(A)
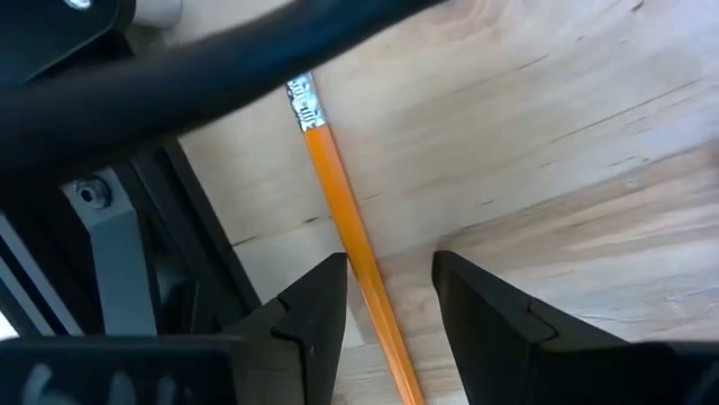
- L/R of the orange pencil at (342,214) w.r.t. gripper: Left
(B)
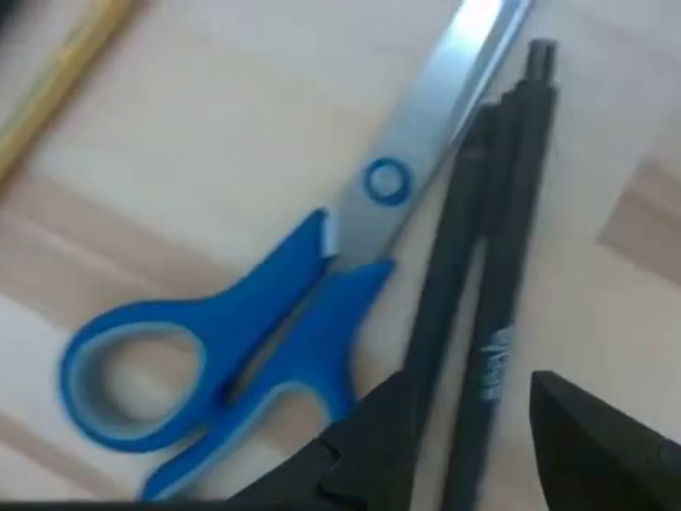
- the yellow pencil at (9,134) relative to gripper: 12 cm to the left, then 5 cm up, then 5 cm forward
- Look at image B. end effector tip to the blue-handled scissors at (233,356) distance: 7 cm
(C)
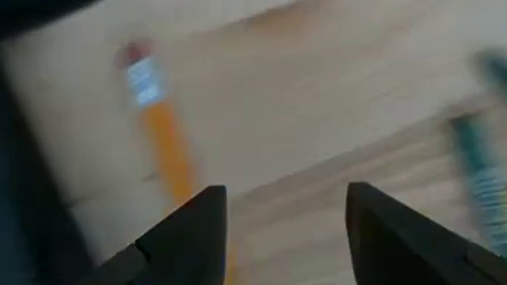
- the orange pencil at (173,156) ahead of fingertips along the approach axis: 6 cm
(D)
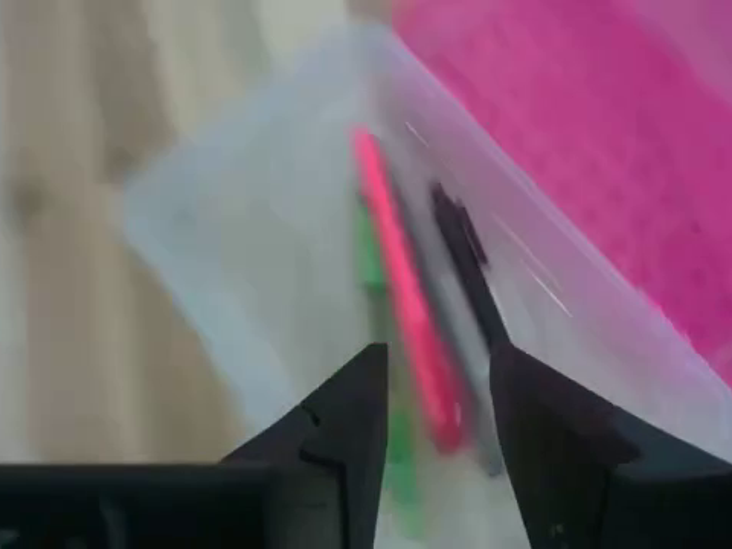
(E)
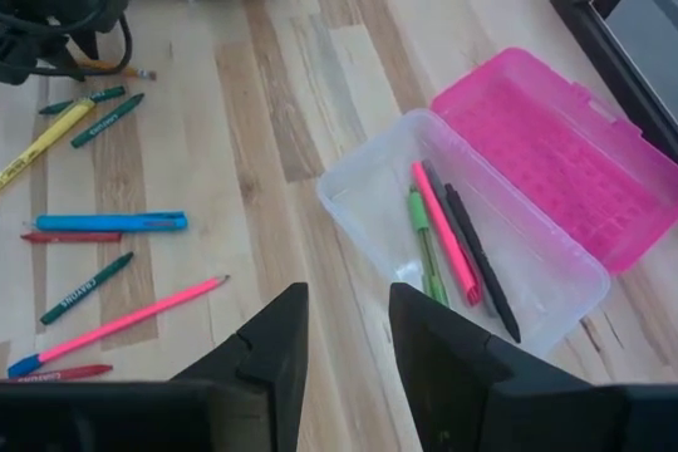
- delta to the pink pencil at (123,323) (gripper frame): 16 cm to the left, then 13 cm down, then 19 cm forward
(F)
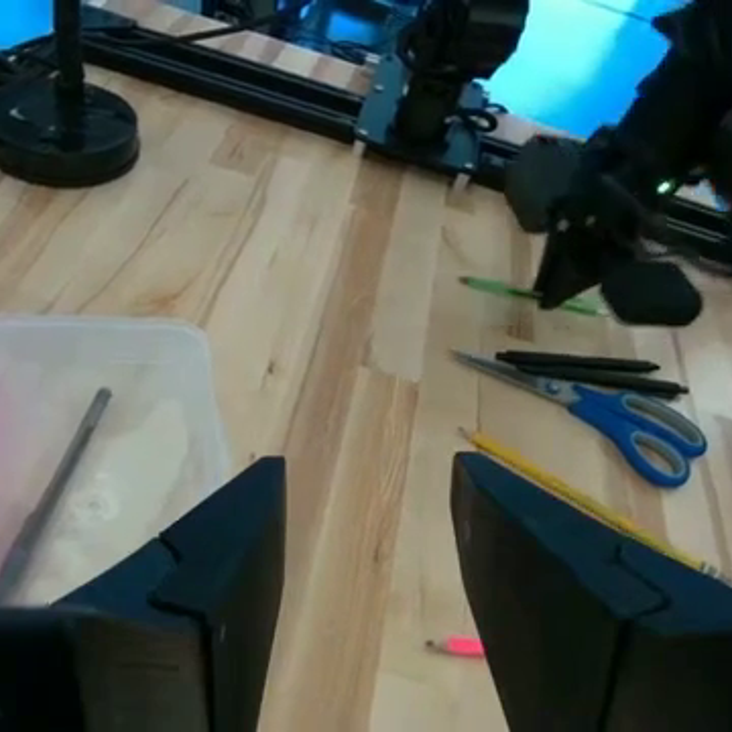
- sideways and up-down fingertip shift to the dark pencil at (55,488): 15 cm to the left, then 12 cm down
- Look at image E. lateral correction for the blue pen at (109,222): Left
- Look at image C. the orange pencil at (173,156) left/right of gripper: Left
